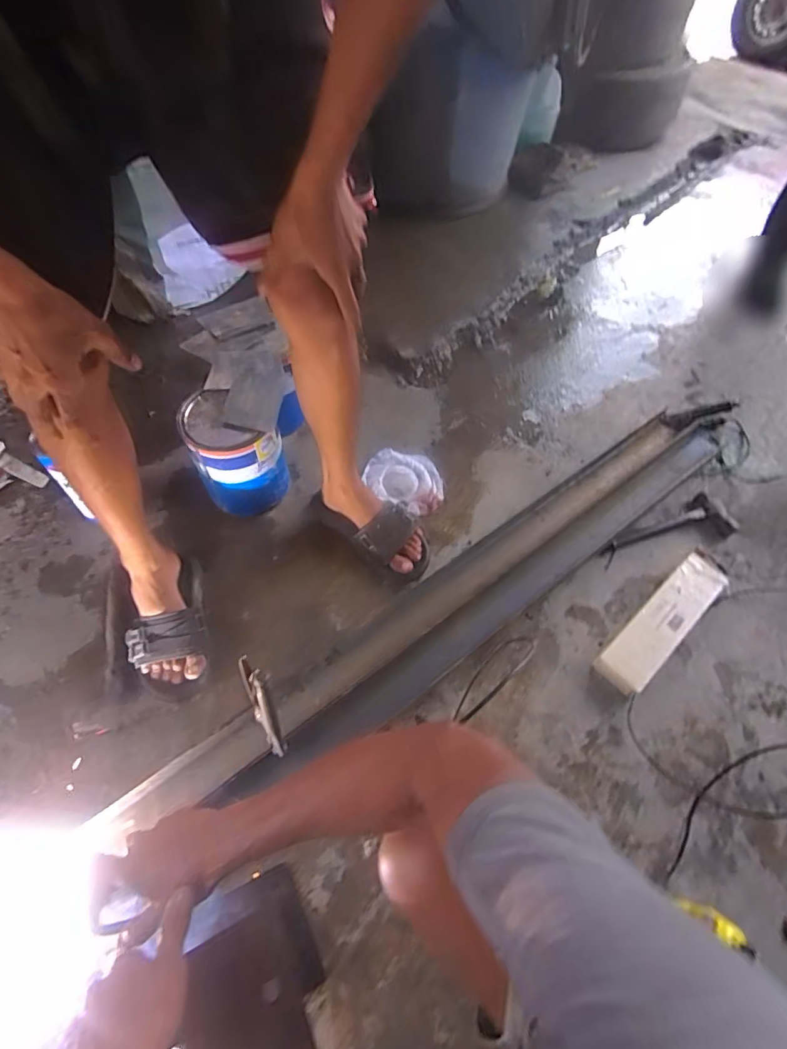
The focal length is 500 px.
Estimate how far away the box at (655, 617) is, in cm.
90.4
